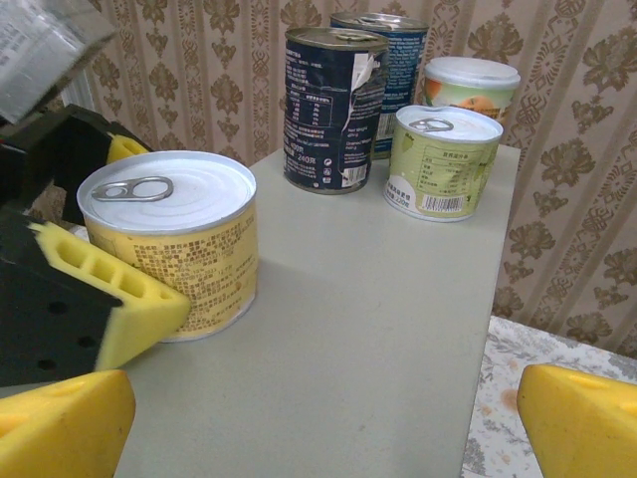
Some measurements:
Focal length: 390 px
Prompt: If the blue can at (405, 32) were knocked directly away from the yellow can at (171, 213), would it slide toward the right or left edge of the picture?
Response: right

Prompt: Project the centers of the blue can at (405, 32) and the yellow can at (171, 213) onto the image's horizontal axis. Which end of the resulting interval, left or right, comes from the yellow can at (171, 213)?
Response: left

Prompt: Suppose a sound pulse were emitted from the camera. Which would it hit later, the blue can at (405, 32) or the yellow can at (171, 213)?
Response: the blue can

